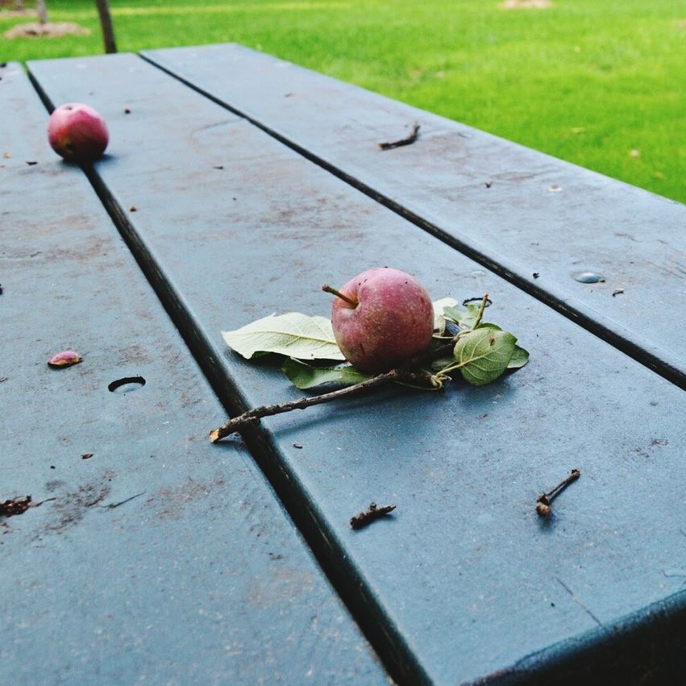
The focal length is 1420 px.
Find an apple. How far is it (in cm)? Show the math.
Pixel: (380, 319)
Endpoints: (342, 352), (421, 286)
Apparent size = √((421 - 342)² + (352 - 286)²) = 103 px
True size ≈ 6.0 cm
Distance from the camera = focal length · true size / apparent size = 1420 · 6.0 / 103 = 82.7 cm
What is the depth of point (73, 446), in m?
0.787
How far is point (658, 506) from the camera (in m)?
0.711
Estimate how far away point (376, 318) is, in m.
0.811
